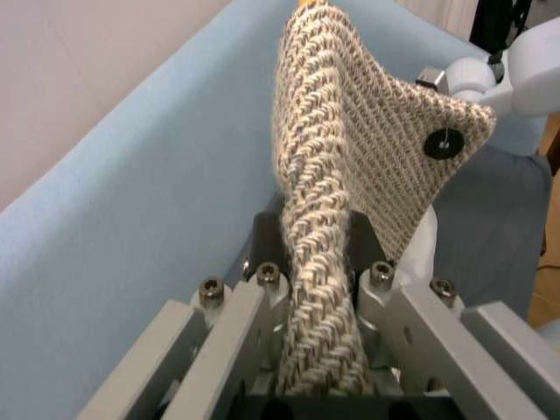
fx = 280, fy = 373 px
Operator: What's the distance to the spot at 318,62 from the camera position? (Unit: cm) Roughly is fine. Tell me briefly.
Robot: The depth of the spot at 318,62 is 12 cm.
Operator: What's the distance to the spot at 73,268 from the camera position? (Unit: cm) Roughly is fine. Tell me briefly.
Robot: The depth of the spot at 73,268 is 50 cm.
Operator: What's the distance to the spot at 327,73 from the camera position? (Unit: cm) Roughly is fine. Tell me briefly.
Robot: The depth of the spot at 327,73 is 12 cm.
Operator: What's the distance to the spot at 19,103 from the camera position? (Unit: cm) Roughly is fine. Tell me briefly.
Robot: The depth of the spot at 19,103 is 50 cm.
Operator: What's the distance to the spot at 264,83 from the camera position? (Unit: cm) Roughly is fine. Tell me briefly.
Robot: The depth of the spot at 264,83 is 77 cm.
